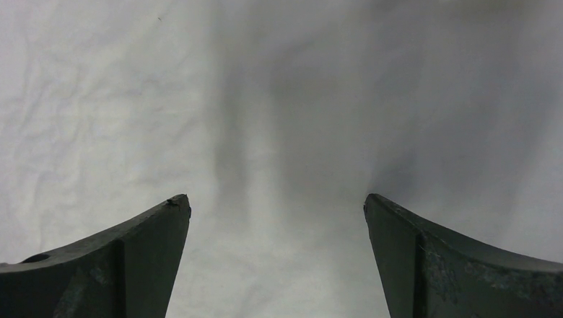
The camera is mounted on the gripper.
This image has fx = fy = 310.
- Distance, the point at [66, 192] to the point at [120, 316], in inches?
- 7.9in
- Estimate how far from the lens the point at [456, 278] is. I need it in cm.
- 7.3cm
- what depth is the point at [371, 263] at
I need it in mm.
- 162mm
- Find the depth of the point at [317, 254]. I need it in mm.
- 172mm
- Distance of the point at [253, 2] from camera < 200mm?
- yes
